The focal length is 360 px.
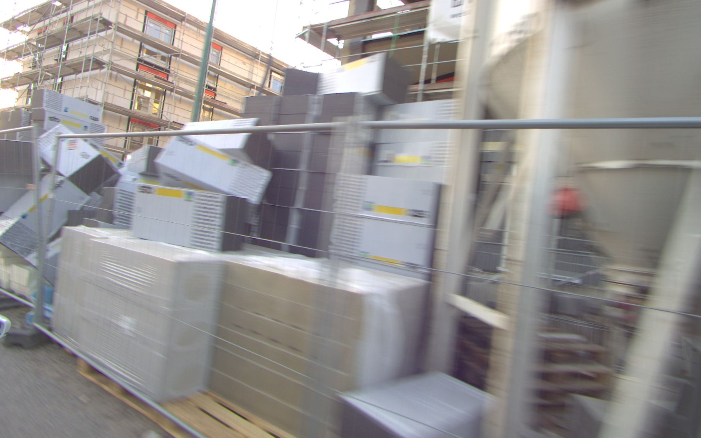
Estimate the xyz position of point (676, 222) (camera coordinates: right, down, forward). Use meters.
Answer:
(2.12, 0.02, 2.35)

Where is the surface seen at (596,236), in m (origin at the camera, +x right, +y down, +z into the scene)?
(1.90, 0.13, 2.80)

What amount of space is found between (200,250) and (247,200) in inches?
24.2

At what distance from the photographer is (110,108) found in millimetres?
18780

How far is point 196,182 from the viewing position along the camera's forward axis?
3.65 meters

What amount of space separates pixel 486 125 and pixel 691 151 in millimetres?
1660

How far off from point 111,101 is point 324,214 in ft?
68.8

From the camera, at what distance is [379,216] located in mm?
3514

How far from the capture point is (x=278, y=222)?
13.6 ft

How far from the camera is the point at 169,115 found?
70.8ft

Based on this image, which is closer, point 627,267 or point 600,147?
point 600,147

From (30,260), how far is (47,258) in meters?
0.82

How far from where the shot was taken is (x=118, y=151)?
19.0m

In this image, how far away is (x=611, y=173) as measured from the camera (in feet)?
7.81

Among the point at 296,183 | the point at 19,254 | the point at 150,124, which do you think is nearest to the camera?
the point at 296,183

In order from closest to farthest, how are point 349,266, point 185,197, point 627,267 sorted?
1. point 627,267
2. point 185,197
3. point 349,266

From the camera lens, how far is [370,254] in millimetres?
3529

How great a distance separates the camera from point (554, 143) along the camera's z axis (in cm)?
207

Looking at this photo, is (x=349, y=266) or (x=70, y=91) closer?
(x=349, y=266)

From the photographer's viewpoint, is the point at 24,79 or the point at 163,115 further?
the point at 24,79

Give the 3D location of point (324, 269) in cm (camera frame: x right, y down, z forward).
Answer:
(-23, 43, 322)

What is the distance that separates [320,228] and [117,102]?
21.0m

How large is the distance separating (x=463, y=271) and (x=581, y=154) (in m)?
1.18
